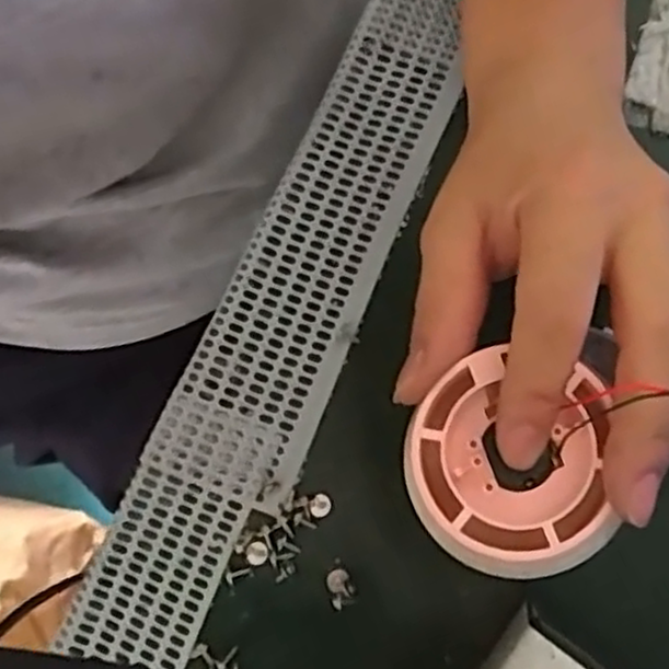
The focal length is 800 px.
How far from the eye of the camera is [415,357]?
207 mm

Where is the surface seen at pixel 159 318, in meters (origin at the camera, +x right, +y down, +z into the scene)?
(-0.082, -0.008, 0.400)

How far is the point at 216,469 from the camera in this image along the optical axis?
0.978 feet

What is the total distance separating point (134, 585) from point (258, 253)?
12.7cm

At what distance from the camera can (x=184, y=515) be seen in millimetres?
298

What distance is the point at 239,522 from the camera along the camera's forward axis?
29.5 cm

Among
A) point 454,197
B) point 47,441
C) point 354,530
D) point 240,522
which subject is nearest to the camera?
point 454,197

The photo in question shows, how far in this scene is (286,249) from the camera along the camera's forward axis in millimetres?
312

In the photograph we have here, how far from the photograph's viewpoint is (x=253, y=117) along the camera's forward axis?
0.347 metres

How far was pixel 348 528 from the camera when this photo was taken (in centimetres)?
33.7

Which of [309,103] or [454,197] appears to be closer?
[454,197]

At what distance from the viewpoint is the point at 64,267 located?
35.7 centimetres

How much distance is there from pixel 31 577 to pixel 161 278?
645mm

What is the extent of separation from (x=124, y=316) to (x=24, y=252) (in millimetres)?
52

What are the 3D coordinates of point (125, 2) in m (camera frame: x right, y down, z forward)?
(-0.054, -0.088, 0.224)

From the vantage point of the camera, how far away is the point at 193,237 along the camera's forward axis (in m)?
0.369

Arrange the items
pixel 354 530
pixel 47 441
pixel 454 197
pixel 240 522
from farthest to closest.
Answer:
pixel 47 441 > pixel 354 530 > pixel 240 522 > pixel 454 197

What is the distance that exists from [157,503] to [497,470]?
0.142m

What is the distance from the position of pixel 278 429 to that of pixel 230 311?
48mm

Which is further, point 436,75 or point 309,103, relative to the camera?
point 309,103

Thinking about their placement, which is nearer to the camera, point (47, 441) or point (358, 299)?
point (358, 299)

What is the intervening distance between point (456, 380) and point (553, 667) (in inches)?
2.93

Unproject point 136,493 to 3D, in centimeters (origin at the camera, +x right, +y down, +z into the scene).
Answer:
(-6.9, 5.7, 30.1)
